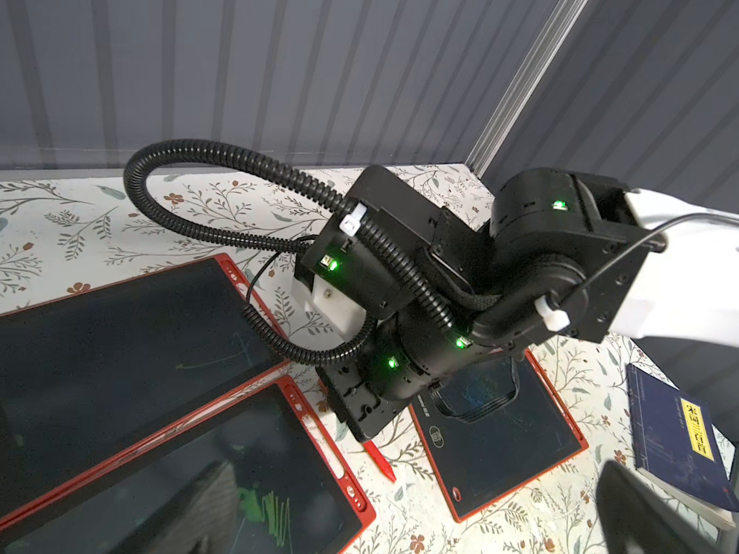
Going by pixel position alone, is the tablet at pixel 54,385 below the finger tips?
No
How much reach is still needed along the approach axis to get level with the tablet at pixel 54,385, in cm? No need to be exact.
15 cm
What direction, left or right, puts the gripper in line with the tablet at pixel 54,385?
Left
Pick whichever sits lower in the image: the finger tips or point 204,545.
Point 204,545
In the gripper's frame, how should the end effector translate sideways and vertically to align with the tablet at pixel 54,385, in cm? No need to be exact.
Left 26 cm, down 11 cm
